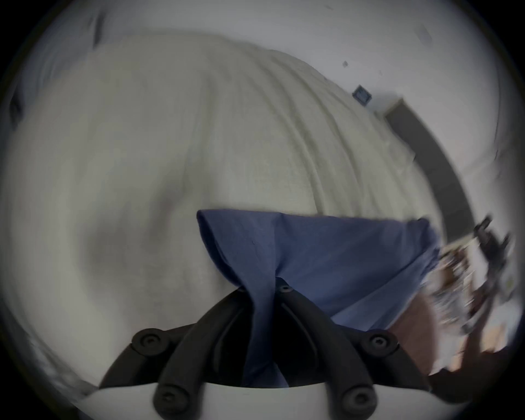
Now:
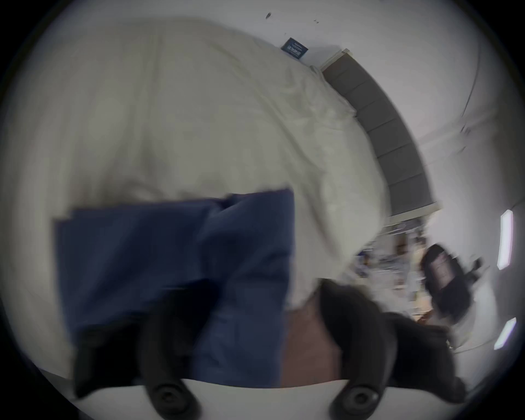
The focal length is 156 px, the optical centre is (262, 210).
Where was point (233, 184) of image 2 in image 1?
[391, 215]
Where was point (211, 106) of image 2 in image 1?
[371, 166]
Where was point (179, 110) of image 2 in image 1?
[364, 168]
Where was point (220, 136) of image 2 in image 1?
[381, 186]
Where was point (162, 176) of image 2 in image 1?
[375, 206]
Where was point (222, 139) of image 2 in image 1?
[382, 189]
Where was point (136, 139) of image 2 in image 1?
[360, 182]
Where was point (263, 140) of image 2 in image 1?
[391, 189]
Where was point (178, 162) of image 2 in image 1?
[376, 200]
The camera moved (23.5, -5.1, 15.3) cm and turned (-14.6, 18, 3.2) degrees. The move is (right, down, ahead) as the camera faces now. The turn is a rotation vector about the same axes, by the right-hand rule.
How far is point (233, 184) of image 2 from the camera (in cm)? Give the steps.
Match in image 1: (391, 215)
Lens distortion: too large to triangulate
Depth ≈ 20.0 cm
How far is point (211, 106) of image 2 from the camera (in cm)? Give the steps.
Match in image 1: (371, 166)
Lens distortion: too large to triangulate
Depth ≈ 19.4 cm
